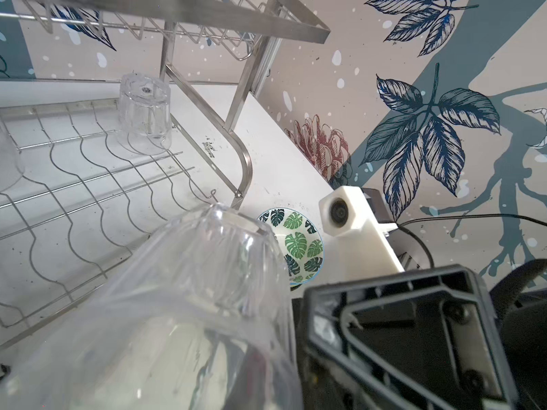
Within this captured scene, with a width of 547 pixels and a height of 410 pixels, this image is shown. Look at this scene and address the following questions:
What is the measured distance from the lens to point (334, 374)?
71 millimetres

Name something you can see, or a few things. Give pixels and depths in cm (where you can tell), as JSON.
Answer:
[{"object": "clear glass tumbler", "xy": [201, 284]}, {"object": "green-leaf bowl", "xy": [298, 244], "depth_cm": 41.2}]

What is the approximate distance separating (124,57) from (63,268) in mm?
462

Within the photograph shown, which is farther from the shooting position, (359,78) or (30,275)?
(359,78)

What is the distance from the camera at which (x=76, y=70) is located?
19.14 inches

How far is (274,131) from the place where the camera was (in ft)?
2.32

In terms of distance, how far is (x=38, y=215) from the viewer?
312 mm

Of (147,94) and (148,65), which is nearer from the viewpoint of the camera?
(147,94)

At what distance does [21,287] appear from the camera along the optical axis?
27.1 cm

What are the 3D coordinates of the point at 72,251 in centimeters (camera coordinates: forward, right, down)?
(30.8, -26.1, 5.6)

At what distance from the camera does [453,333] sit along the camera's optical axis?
92mm

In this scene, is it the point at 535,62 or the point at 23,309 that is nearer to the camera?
the point at 23,309

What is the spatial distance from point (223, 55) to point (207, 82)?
0.299 feet

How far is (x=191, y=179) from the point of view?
45.9cm

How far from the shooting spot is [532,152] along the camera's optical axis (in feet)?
1.43

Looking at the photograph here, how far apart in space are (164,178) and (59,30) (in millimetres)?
325

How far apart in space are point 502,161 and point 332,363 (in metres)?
0.63

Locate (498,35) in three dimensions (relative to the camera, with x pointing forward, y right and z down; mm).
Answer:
(414, 423, -298)
